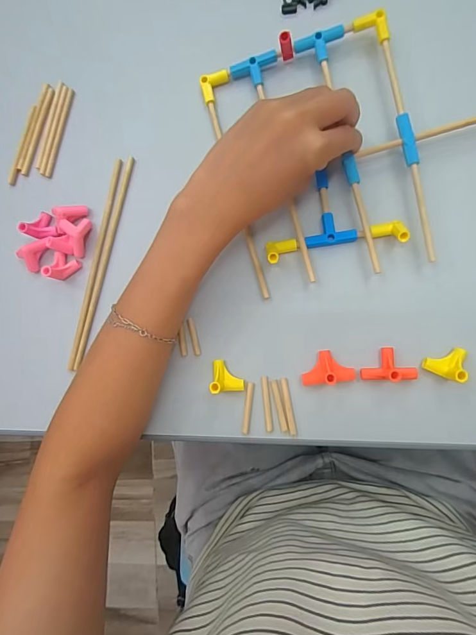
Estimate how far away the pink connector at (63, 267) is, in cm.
34.2
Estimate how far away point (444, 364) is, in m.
0.29
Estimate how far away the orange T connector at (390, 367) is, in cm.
29.9
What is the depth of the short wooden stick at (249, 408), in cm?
32.1
